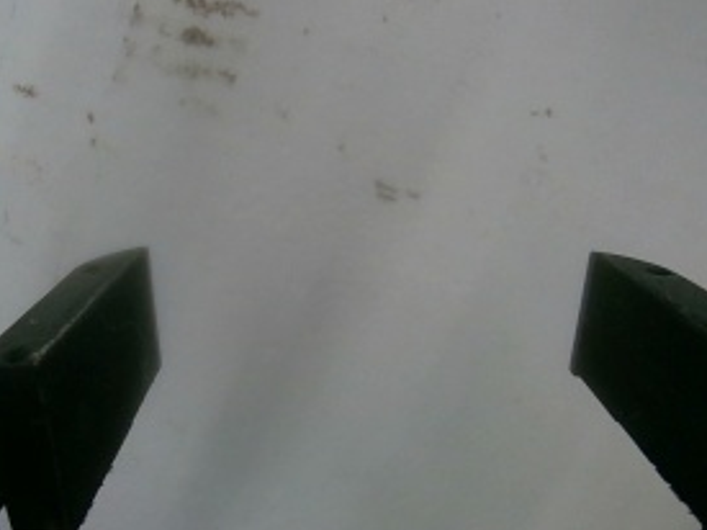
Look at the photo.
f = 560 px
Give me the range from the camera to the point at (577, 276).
About 204 mm from the camera.
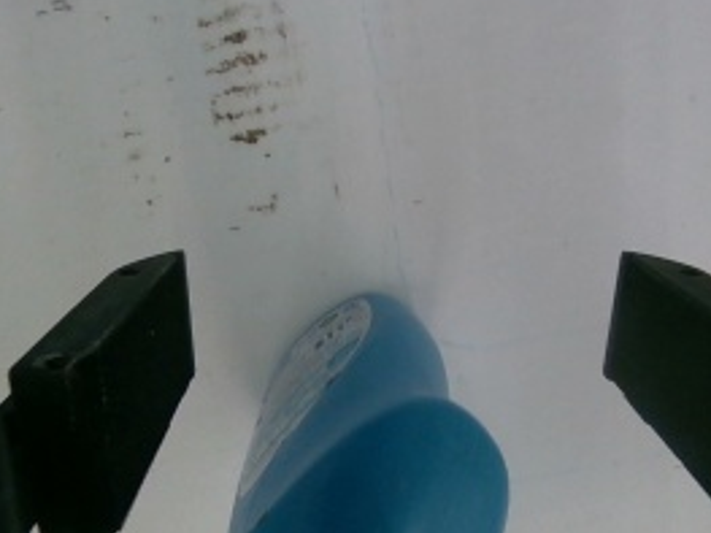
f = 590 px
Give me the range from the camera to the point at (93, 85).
About 267 mm from the camera.
